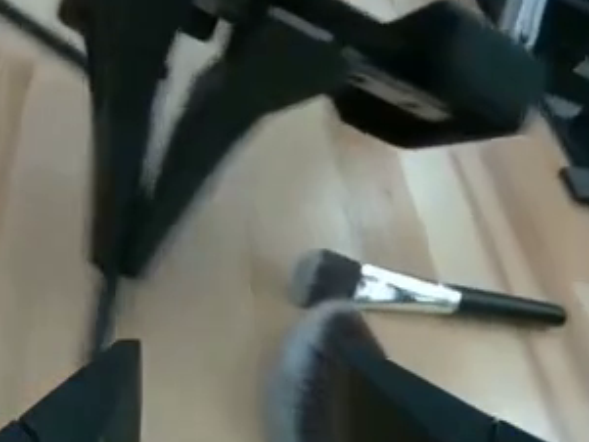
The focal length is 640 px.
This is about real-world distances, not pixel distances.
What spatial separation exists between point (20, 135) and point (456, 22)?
143 millimetres

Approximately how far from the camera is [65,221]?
0.198 metres

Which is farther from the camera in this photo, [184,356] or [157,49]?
[184,356]

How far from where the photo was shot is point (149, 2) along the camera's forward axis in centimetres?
15.2

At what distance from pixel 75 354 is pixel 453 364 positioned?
14.5cm

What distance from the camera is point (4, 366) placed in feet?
0.516

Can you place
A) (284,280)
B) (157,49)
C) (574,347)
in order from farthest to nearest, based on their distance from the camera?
(574,347) → (284,280) → (157,49)

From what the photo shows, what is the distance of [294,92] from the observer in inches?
6.68

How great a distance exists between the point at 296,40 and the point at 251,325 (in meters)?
0.094

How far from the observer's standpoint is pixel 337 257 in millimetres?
235

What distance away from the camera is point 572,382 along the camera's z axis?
281 millimetres

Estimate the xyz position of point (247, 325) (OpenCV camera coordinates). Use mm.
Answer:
(-16, 35, 210)

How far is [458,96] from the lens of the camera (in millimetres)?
183

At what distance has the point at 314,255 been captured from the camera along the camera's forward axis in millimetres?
239

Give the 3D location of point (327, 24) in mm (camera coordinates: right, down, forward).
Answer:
(8, -51, 171)

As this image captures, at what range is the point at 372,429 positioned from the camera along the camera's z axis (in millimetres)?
90

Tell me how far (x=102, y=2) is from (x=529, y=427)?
0.210m

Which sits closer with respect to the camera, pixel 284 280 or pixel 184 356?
pixel 184 356

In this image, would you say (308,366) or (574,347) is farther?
(574,347)

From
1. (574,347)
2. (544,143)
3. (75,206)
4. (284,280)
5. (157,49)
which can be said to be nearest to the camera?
(157,49)

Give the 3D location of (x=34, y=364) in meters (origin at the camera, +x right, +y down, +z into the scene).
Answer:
(-0.071, 0.039, 0.162)

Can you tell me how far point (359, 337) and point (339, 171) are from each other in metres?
0.100

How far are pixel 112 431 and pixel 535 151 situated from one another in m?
0.387
